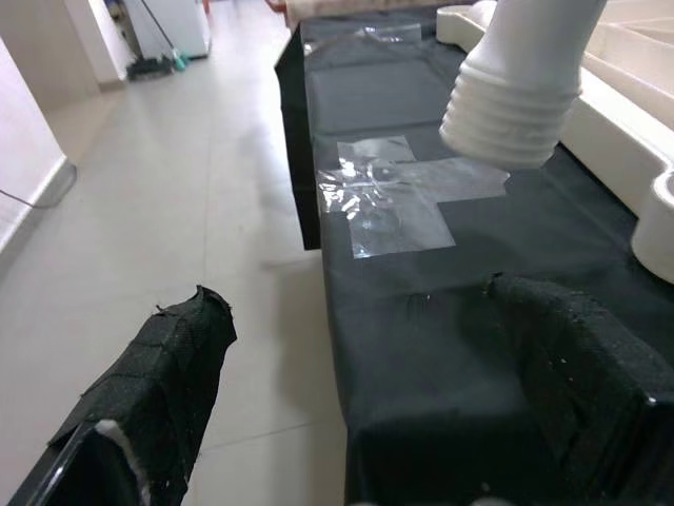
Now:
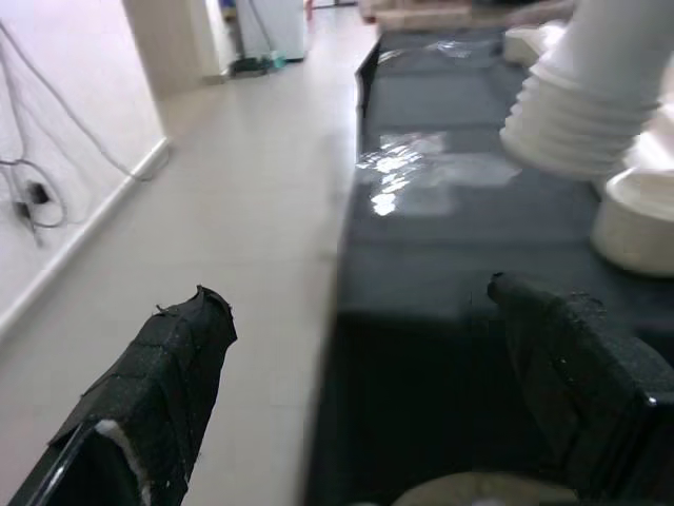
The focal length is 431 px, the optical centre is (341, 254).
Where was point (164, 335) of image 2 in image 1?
on the gripper
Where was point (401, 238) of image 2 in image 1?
[406, 289]
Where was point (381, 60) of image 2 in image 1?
[307, 52]
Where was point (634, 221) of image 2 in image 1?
out of view
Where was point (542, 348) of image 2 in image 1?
on the gripper
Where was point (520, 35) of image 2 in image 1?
[455, 12]
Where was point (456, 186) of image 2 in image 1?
[446, 202]
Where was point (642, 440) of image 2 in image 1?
on the gripper
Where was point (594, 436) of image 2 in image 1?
on the gripper
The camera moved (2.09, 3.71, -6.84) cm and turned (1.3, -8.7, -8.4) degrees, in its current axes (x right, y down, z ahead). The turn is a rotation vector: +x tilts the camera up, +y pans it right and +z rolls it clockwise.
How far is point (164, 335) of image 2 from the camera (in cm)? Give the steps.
Match in image 1: it moves with the camera, so can't triangulate
Depth by eye ≈ 7.7 cm
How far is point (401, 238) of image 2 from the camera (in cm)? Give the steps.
Match in image 1: (406, 289)
Lens distortion: small
Corrected for the turn = (406, 289) rotated by (-1.3, 8.7, 8.4) degrees = (468, 315)
Parallax in y = 315 − 238 = 77 px
Pixels from centre = 315 − 254 = 61 px
Depth = (focal length × move down − pixels from centre × move ahead) ÷ parallax = (431 × 3.71 − 61 × (-6.84)) ÷ 77 = (1599.01 − (-417.24)) ÷ 77 = 2016.25 ÷ 77 = 26.2 cm
